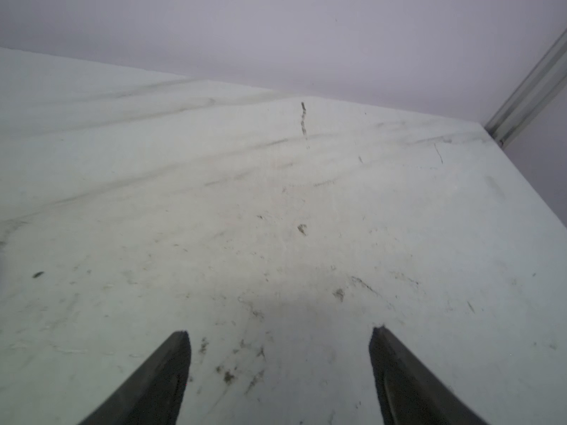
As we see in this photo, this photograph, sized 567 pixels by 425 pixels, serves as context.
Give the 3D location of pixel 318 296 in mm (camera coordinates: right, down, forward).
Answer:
(25, 56, 172)

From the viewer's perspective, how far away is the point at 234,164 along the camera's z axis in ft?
0.771

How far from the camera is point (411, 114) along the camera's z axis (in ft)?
1.187

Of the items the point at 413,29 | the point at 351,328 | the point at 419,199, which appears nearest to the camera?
the point at 351,328

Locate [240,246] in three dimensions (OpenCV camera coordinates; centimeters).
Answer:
(-3.3, 2.4, 18.4)

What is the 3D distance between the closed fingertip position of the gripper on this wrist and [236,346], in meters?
0.062

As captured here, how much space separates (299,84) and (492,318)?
337 mm

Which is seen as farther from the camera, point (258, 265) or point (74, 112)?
point (74, 112)

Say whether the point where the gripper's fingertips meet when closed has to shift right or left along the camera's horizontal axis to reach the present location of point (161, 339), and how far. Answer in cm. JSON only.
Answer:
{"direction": "left", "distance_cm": 6.8}

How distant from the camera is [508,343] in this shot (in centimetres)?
17.7

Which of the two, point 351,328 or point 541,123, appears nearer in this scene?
point 351,328

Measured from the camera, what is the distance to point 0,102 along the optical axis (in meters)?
0.229

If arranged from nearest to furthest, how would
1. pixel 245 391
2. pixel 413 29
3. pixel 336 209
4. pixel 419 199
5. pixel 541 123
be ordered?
pixel 245 391 → pixel 336 209 → pixel 419 199 → pixel 413 29 → pixel 541 123

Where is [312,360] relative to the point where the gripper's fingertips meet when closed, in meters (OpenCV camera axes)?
(0.021, 0.036, 0.052)

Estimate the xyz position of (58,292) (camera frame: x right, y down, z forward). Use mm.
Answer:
(-138, 46, 144)

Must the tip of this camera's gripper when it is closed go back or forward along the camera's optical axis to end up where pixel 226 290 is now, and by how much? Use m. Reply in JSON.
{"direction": "forward", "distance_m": 0.067}

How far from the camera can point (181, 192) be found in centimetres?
20.3

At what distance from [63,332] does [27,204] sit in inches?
4.08

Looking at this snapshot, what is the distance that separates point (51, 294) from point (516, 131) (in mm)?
568

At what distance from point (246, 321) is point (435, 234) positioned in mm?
185

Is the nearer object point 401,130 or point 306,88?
point 401,130

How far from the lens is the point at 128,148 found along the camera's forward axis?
0.222m

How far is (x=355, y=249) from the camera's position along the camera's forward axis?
0.201 metres

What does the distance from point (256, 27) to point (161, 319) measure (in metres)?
0.334

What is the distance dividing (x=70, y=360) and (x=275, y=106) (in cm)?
29.3

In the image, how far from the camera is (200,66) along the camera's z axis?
0.340 metres

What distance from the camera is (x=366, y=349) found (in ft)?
0.517
